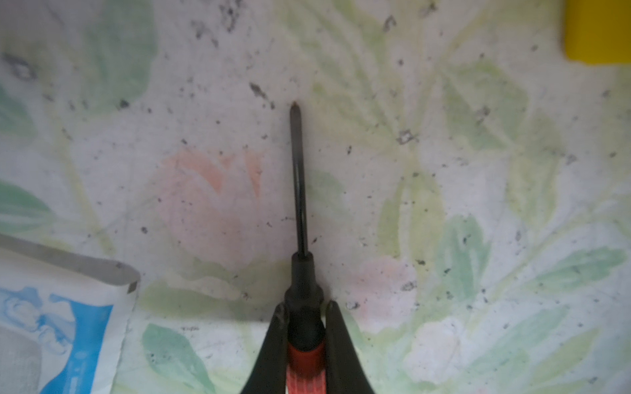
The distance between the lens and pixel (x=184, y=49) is 62 mm.
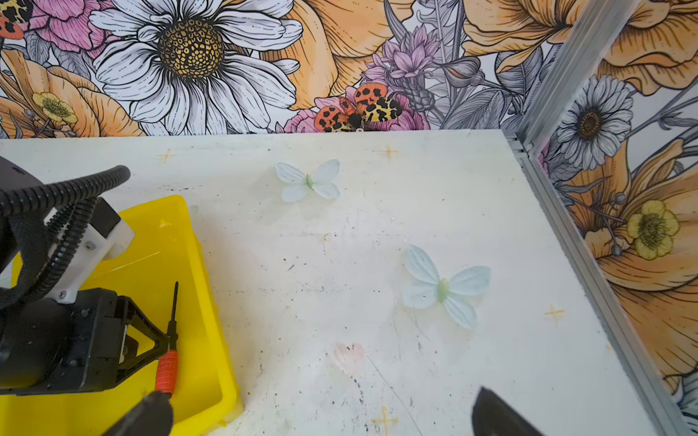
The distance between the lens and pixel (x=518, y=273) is 403 mm.
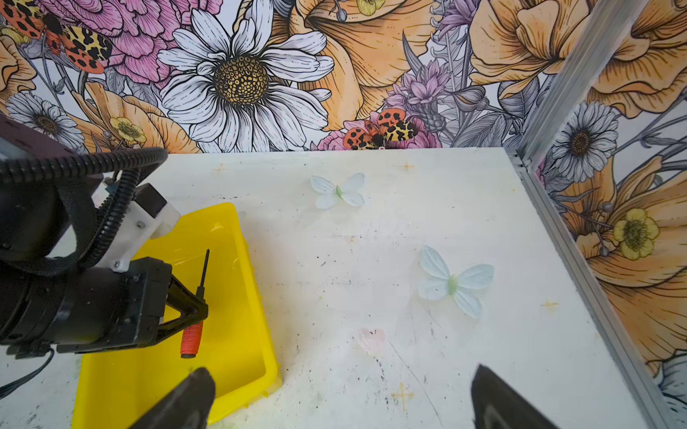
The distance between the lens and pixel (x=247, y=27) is 427 mm.
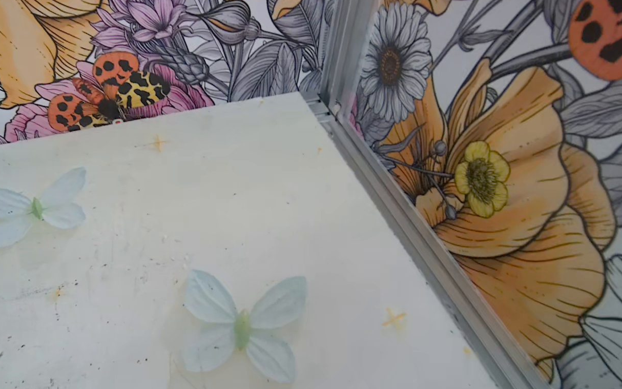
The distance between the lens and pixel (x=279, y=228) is 336 mm.
